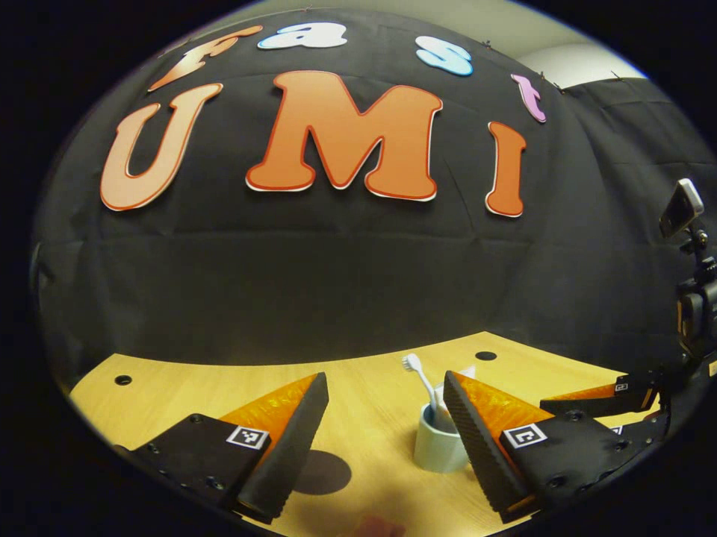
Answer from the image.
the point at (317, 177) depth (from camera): 0.410 meters
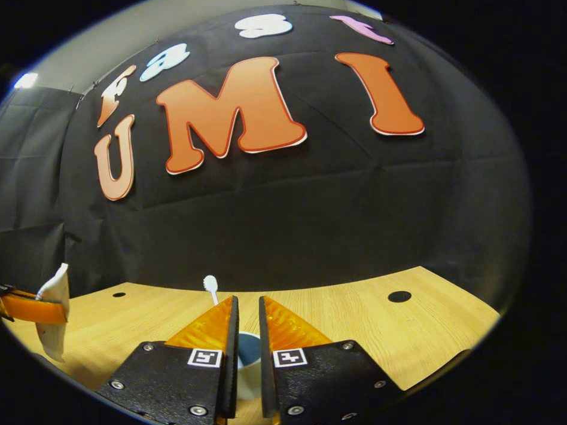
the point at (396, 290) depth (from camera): 0.339 meters
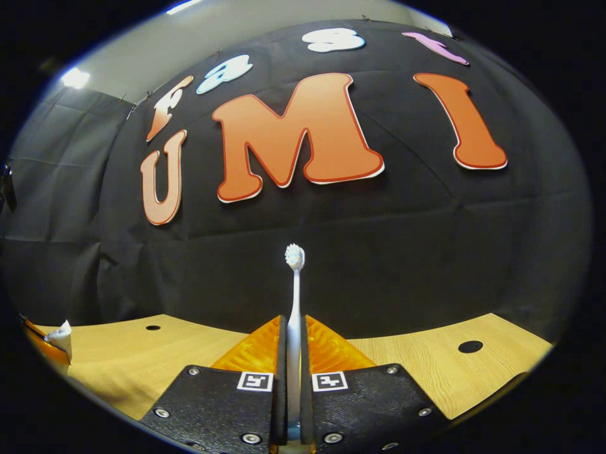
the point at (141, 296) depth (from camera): 0.633 meters
